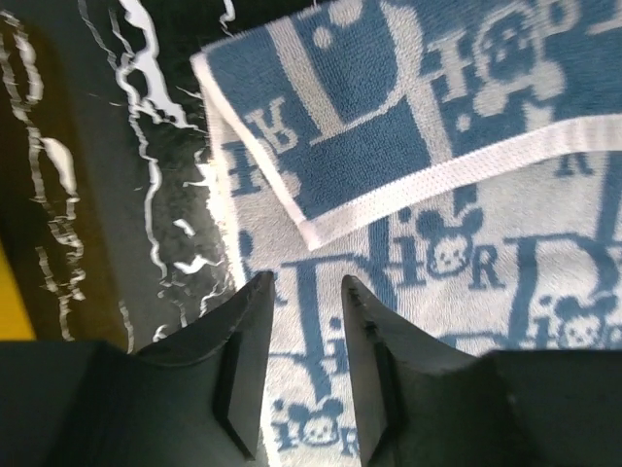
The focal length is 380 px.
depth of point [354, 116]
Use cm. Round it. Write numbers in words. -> sixteen centimetres
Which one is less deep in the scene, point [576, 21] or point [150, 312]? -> point [576, 21]
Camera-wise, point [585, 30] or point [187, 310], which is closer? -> point [585, 30]
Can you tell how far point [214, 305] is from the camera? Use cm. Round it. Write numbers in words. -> twenty centimetres
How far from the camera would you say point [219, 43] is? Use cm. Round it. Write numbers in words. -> sixteen centimetres
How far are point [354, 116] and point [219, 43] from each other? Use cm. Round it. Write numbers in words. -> seven centimetres
